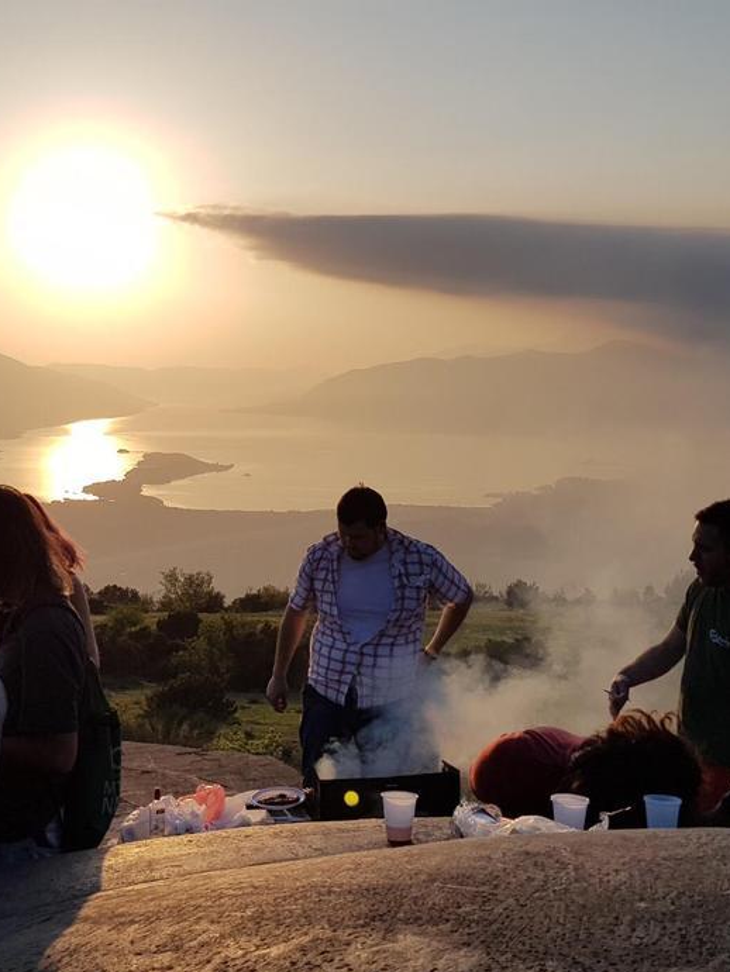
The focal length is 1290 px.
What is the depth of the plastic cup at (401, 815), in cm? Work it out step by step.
Edge pixels: (398, 790), (402, 846)
True span ≈ 19.6 cm
Span in pixels = sqrt((402 - 398)^2 + (846 - 790)^2) = 56 px
Distance from the camera = focal length * true span / span in pixels = 1290 * 19.6 / 56 = 451.5 cm
